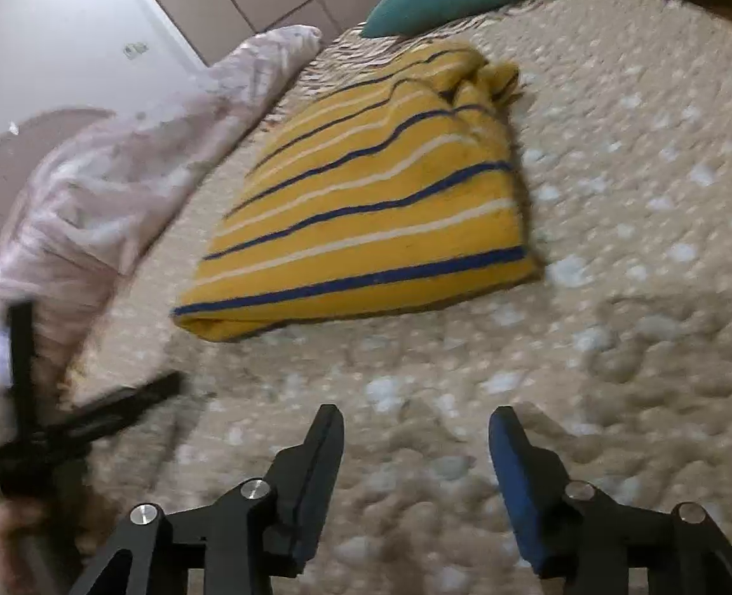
| the point at (x=524, y=582) distance to camera | 104 millimetres |
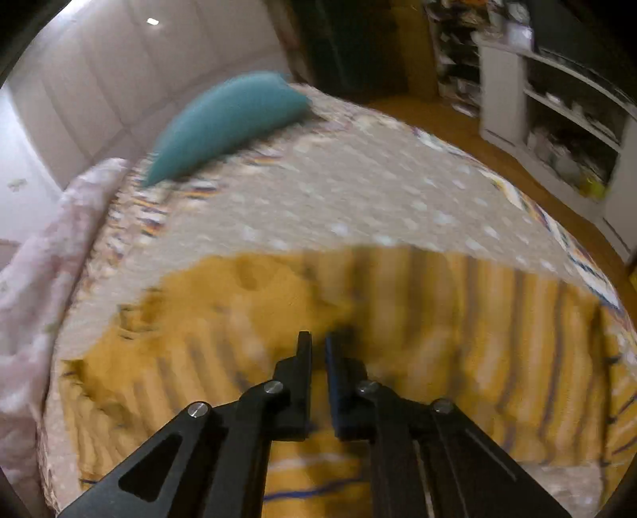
| the point at (x=190, y=386) distance to camera | 148 millimetres |
